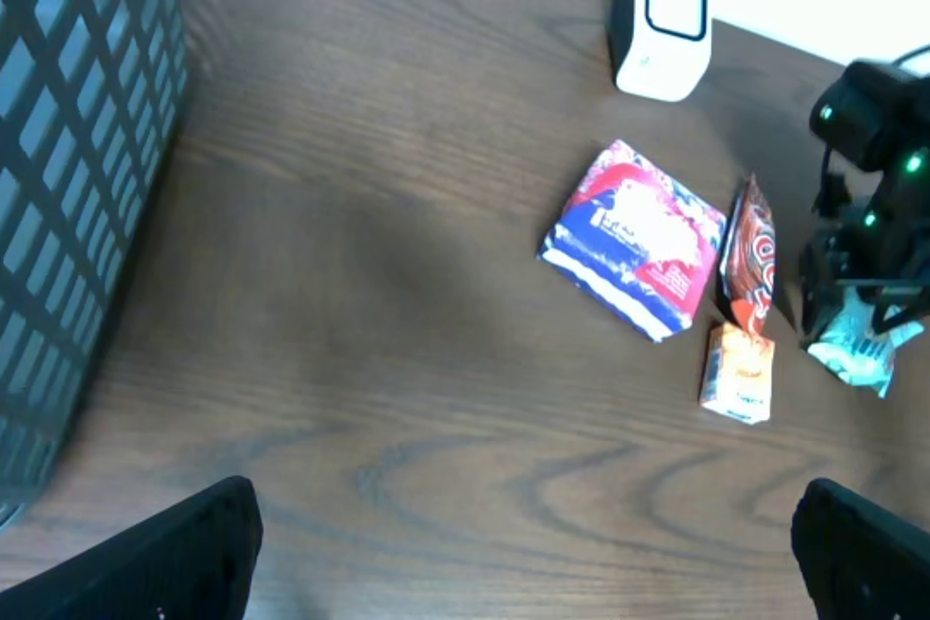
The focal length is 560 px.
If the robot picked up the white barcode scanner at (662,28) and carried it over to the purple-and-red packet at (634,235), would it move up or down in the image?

down

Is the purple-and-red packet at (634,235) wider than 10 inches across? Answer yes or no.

no

